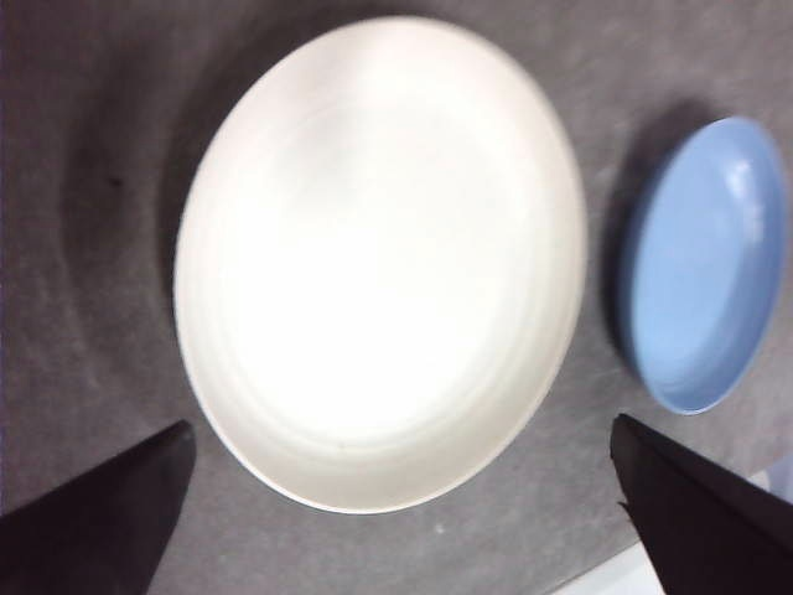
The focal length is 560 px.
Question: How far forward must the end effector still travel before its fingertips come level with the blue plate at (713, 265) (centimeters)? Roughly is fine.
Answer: 29 cm.

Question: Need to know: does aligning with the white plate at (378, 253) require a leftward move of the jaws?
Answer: Yes.

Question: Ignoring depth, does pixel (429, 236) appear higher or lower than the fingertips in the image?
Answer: Higher.

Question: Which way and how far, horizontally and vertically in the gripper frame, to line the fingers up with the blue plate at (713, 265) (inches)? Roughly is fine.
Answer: Right by 9 in, then down by 2 in.

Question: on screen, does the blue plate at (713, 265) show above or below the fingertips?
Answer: Above.

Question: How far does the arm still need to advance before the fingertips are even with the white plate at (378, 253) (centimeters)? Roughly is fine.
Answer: 14 cm.

